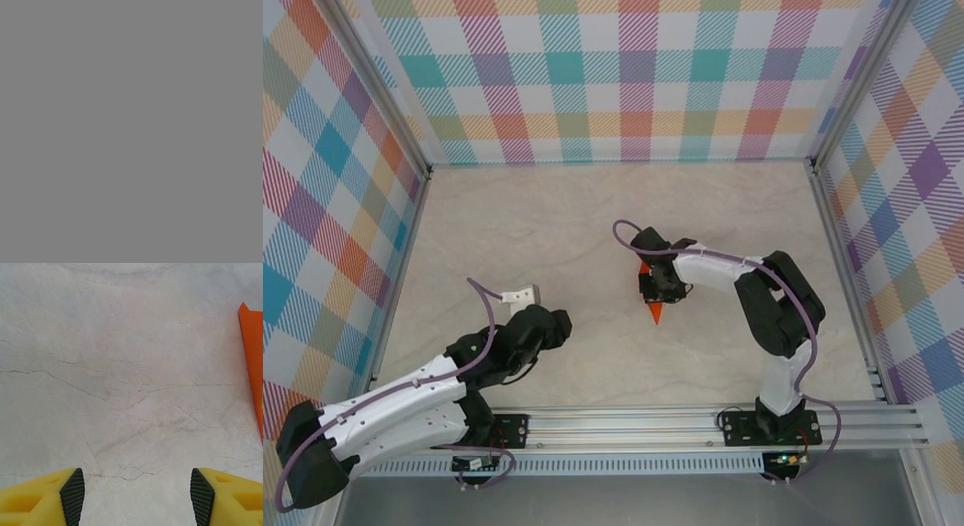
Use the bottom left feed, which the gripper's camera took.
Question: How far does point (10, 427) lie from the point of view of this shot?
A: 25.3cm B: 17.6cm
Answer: B

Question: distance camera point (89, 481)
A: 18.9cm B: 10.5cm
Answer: A

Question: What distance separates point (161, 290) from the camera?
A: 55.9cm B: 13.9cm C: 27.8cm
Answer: C

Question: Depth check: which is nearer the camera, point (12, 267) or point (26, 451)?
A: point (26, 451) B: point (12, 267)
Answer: A

